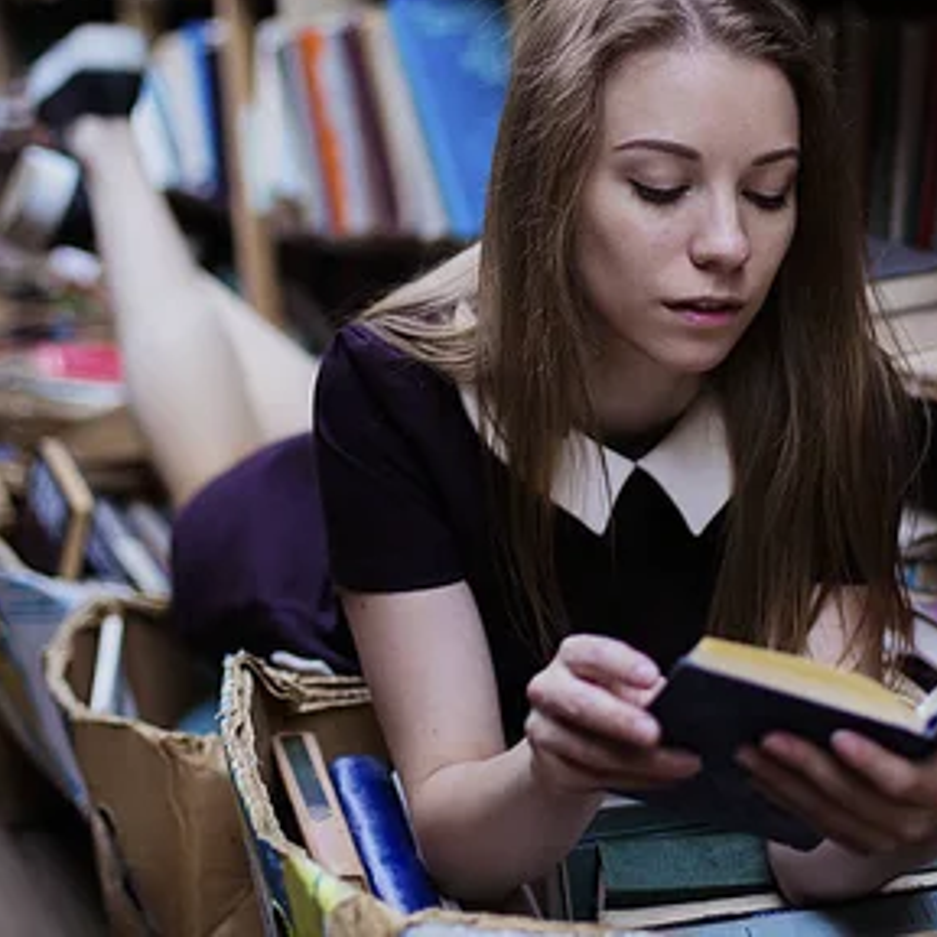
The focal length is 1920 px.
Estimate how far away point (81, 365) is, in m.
2.793
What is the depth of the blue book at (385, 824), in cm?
118.8
